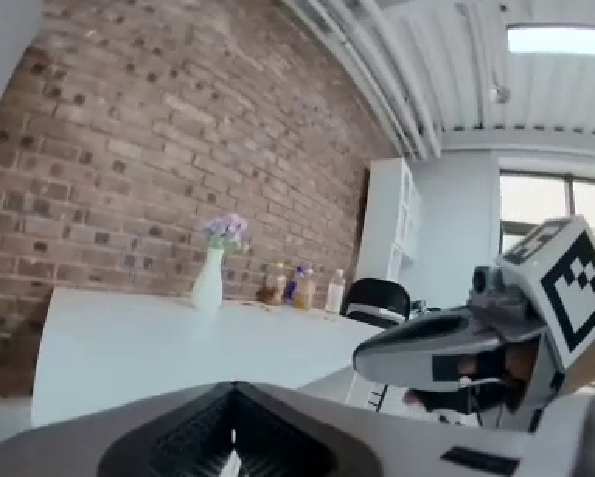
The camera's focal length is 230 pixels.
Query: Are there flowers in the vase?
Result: Yes, there are.
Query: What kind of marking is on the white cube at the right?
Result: A black-and-white square marker pattern.
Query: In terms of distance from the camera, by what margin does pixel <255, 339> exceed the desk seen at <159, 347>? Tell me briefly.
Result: Close to 197 mm.
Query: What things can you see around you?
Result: I can see a white table with a vase of purple flowers and some small bottles on it, a brick wall, a black chair, a tall white cabinet, a window and a hand-held gripper with a marker cube.
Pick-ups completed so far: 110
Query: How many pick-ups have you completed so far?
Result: I have completed 110 pick-ups so far.
